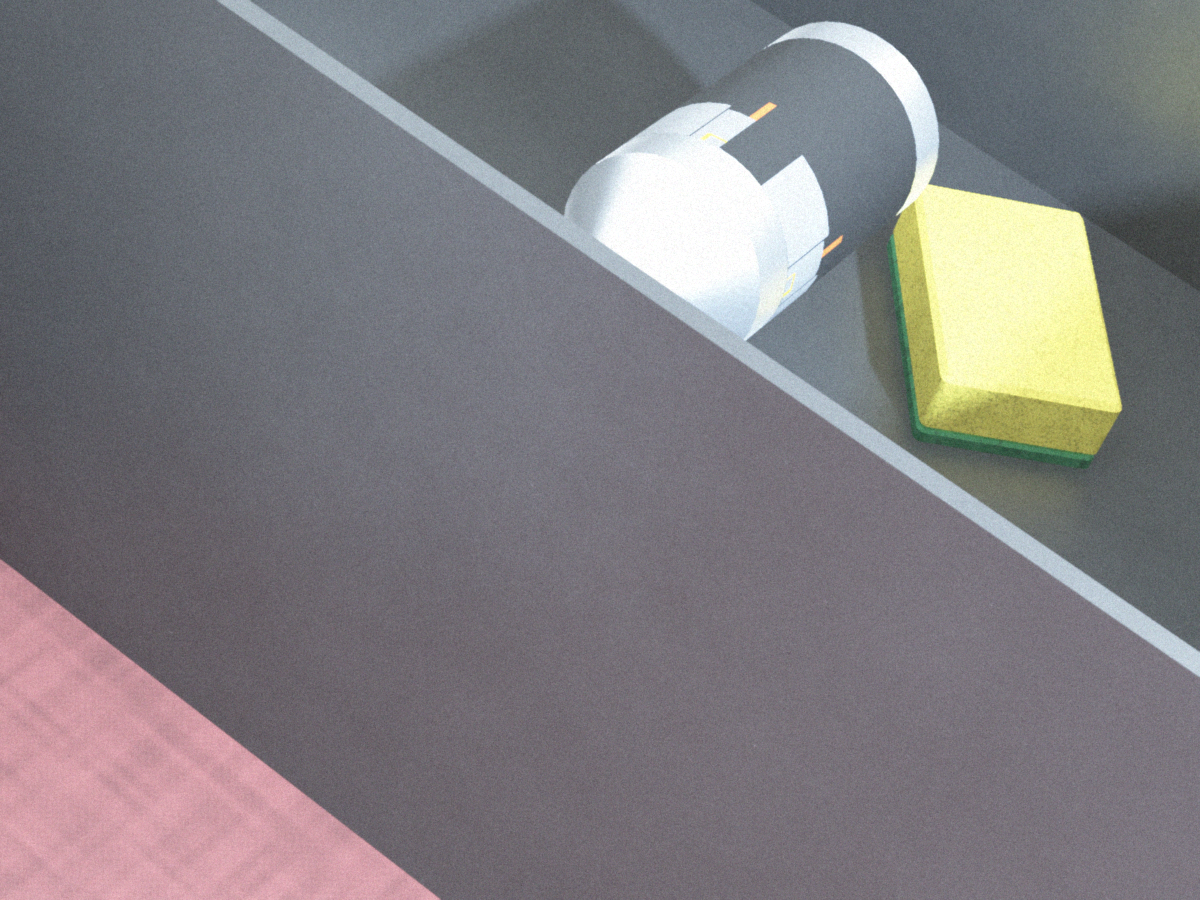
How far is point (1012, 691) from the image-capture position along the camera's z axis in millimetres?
571

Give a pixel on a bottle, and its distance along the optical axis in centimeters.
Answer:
(767,173), 78.3 centimeters

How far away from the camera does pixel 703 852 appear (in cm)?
65.5

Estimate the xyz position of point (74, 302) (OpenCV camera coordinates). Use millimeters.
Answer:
(-130, -36, 686)

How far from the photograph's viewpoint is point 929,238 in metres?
0.911

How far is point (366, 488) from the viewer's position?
0.658m

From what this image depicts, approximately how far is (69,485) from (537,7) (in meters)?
0.332

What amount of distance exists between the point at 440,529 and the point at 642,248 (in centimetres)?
14.2

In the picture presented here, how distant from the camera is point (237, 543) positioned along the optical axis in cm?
69.8

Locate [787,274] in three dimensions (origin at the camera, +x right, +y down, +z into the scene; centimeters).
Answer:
(5.3, -5.0, 78.7)

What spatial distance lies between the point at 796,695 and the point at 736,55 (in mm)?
439

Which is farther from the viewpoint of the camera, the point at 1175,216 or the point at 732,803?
the point at 1175,216

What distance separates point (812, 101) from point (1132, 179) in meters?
0.201

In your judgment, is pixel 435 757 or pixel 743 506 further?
pixel 435 757

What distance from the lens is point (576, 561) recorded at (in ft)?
2.060

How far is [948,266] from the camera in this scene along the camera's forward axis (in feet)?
2.964

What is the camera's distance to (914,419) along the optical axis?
2.913 ft
